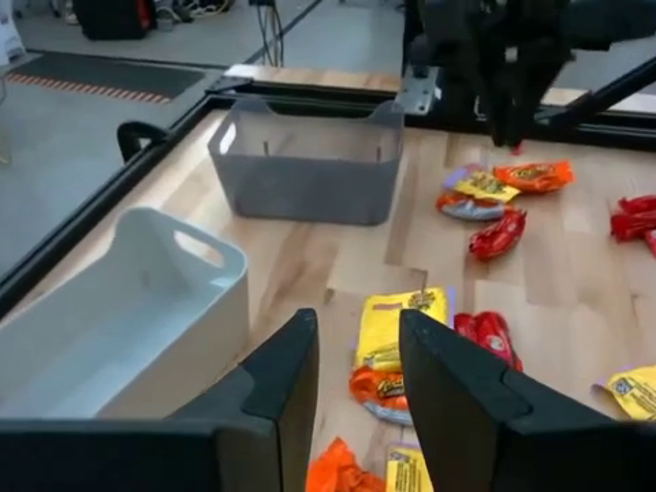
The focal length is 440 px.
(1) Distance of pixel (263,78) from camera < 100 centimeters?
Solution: Yes
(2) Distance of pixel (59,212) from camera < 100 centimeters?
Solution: No
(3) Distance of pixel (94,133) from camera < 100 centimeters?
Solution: No
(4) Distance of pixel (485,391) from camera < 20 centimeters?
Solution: Yes
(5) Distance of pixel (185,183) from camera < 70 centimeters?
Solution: Yes
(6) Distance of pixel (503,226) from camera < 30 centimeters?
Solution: No
